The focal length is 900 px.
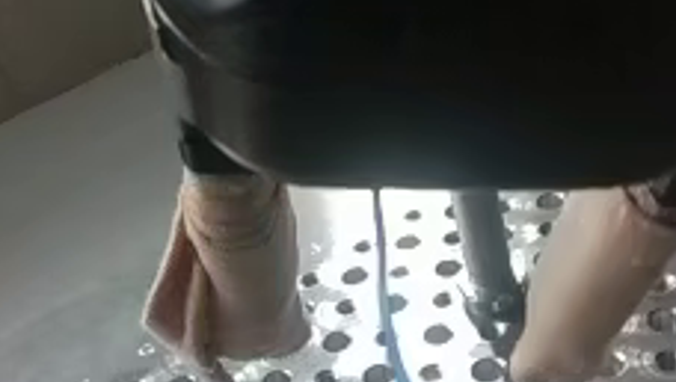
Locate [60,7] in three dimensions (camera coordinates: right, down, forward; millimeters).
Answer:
(-692, -455, 2343)

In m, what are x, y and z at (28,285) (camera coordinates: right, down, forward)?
(-0.556, 0.171, 1.633)

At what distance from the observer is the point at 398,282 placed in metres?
0.26

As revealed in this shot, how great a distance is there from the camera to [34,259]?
1704 millimetres

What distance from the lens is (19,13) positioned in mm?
2294

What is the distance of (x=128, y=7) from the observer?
243.8 cm

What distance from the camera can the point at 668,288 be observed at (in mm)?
225

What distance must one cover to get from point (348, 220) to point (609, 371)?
10.8 cm

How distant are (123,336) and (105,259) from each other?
1.42m

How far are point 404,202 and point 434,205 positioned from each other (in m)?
0.01

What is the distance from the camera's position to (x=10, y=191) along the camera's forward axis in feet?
6.49

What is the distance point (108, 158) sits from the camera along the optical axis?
199.7 centimetres

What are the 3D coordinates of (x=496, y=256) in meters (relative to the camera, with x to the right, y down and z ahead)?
(0.040, 0.016, 0.227)

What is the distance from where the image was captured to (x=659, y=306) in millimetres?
220

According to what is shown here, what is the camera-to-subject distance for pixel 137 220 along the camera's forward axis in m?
1.73

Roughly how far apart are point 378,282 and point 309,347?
3.0cm
